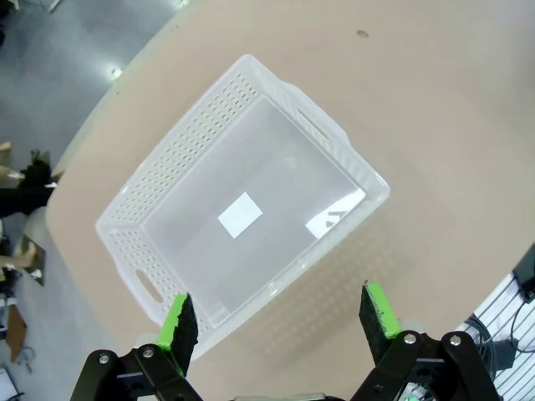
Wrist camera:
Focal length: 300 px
How wide does the hand have to open to take the white label at pixel (240, 215), in cm? Answer: 3.5 centimetres
What is the depth value of the white label at pixel (240, 215), in cm? Answer: 39.4 centimetres
Checking: how far is the white plastic basket at pixel (252, 188) from my camera right now, in cm? Answer: 39.2 centimetres
